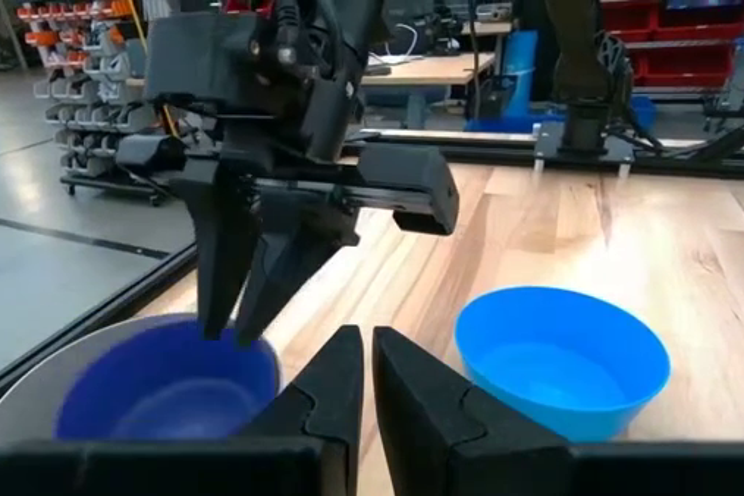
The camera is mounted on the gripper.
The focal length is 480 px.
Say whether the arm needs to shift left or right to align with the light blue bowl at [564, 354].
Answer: Right
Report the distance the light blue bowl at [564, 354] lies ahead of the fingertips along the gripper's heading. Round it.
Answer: Around 20 cm
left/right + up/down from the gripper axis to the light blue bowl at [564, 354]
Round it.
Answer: 16 cm right / 12 cm down
